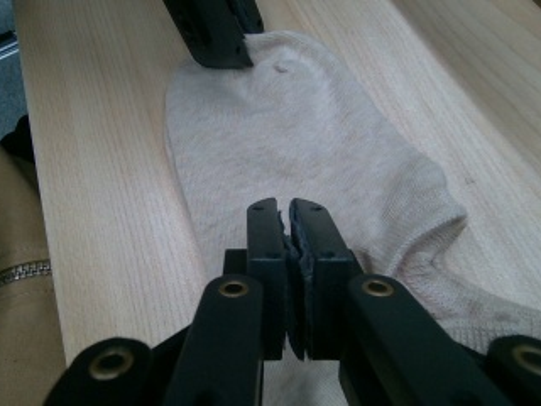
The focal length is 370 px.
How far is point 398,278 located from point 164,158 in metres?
0.102

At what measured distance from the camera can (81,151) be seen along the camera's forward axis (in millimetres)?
161

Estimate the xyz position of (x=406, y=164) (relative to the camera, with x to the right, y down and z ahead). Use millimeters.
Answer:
(48, -14, 133)

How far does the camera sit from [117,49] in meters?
0.179

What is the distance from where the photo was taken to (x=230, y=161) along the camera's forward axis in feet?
0.486

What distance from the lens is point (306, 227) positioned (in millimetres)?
76

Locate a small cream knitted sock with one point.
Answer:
(301,161)

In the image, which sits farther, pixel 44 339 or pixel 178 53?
pixel 178 53

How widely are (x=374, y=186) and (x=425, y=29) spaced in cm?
7.7

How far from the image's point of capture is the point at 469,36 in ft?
0.502

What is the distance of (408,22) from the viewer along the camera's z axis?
0.524ft

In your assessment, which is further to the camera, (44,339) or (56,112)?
(56,112)

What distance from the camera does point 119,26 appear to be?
0.184m

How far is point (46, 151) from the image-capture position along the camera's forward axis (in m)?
0.163

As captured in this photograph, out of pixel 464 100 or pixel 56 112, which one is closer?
pixel 464 100

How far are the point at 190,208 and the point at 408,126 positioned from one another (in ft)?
0.296

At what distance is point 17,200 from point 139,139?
6.6 cm

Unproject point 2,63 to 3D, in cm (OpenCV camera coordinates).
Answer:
(-82.8, -43.1, 108.6)
